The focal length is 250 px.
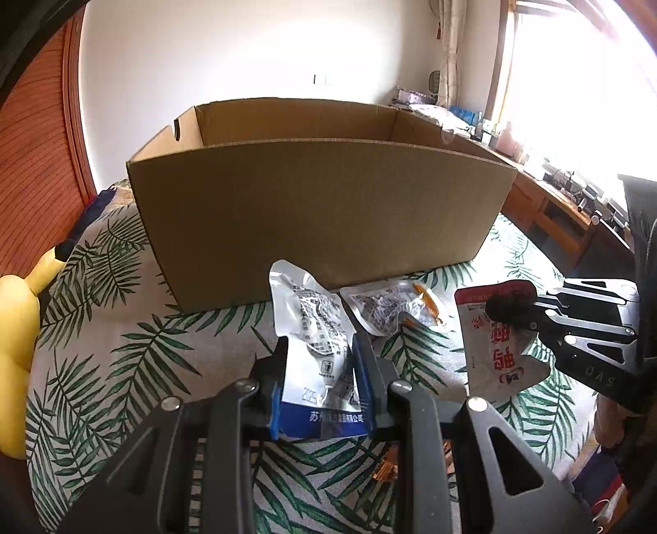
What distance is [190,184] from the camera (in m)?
0.11

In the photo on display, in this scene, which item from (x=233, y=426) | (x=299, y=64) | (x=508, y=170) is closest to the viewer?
(x=233, y=426)

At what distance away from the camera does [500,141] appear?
118.6 cm

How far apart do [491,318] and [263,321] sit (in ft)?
0.54

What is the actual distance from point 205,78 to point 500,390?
2.07 metres

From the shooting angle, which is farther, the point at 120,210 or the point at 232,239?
the point at 120,210

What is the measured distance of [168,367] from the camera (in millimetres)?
140

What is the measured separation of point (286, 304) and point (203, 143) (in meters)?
0.29

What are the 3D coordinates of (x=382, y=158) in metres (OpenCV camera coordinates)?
(0.032, -0.065, 0.131)

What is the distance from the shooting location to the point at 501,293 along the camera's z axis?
0.485 ft

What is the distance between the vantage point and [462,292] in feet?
0.55

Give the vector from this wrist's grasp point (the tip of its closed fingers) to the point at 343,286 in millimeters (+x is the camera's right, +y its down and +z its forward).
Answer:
(15, -23, 81)

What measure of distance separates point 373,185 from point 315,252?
0.06 m

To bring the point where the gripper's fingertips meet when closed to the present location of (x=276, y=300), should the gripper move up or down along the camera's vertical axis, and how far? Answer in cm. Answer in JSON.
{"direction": "up", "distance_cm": 2.2}

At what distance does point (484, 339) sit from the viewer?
0.15 meters

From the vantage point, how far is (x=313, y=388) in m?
0.09

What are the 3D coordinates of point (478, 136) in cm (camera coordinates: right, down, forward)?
(103.1, -92.4, 130.9)

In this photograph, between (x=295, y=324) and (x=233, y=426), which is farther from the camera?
(x=295, y=324)

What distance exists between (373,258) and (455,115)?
196.3cm

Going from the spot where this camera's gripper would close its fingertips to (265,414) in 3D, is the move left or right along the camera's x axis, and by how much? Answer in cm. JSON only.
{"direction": "left", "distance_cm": 1.9}

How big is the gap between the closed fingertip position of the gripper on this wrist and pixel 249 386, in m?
0.06

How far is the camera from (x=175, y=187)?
0.342ft

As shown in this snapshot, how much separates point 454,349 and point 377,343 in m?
0.07

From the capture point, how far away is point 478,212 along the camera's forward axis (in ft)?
0.66

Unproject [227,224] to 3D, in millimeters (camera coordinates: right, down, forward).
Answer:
(-55, -27, 131)

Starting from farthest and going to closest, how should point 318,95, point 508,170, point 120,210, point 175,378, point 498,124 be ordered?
1. point 318,95
2. point 498,124
3. point 120,210
4. point 508,170
5. point 175,378

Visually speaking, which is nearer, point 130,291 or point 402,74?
point 130,291
